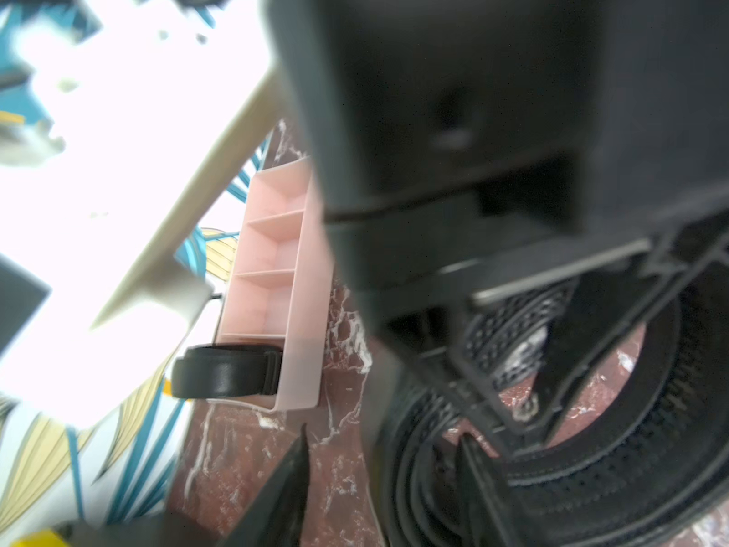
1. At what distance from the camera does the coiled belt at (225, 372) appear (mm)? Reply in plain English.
The coiled belt at (225, 372) sits about 300 mm away.
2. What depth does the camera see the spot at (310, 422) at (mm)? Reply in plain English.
About 377 mm.
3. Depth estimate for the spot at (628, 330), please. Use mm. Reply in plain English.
Its depth is about 61 mm.
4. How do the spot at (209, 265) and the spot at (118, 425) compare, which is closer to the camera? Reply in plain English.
The spot at (118, 425).
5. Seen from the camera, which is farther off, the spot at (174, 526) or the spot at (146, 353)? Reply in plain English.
Probably the spot at (174, 526).
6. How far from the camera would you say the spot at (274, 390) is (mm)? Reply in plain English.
It's 323 mm away.
